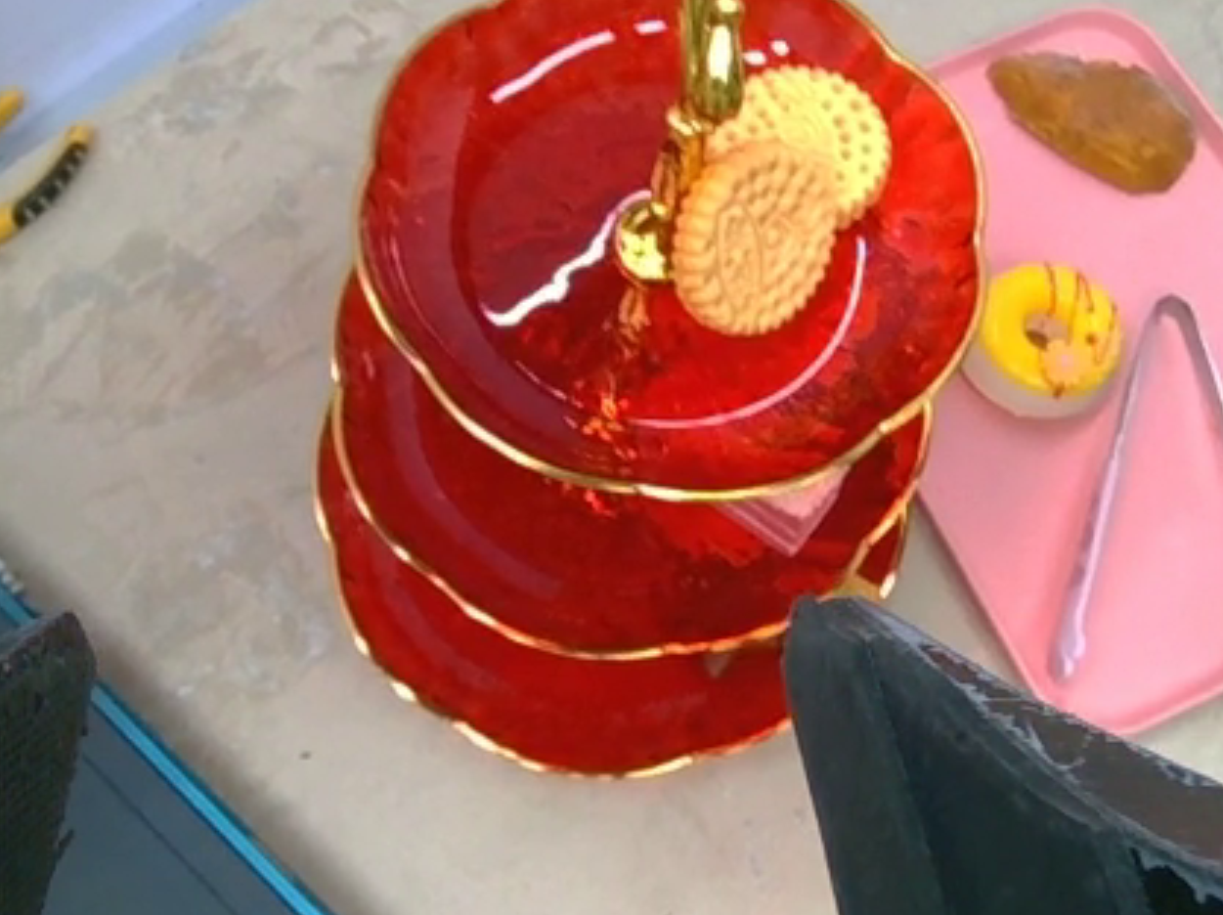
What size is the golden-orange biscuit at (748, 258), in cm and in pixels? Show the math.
True size ≈ 4.7 cm
Endpoints: (733, 335), (772, 142)
Size in pixels = sqrt((772 - 733)^2 + (335 - 142)^2) = 197 px
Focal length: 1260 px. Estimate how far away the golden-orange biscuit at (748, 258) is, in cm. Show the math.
Distance = focal length * true size / size in pixels = 1260 * 4.7 / 197 = 30.1 cm
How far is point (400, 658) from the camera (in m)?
0.490
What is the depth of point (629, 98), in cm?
34.0
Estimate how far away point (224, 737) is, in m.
0.514
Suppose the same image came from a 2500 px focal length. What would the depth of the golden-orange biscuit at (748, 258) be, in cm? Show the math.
Distance = focal length * true size / size in pixels = 2500 * 4.7 / 197 = 59.6 cm
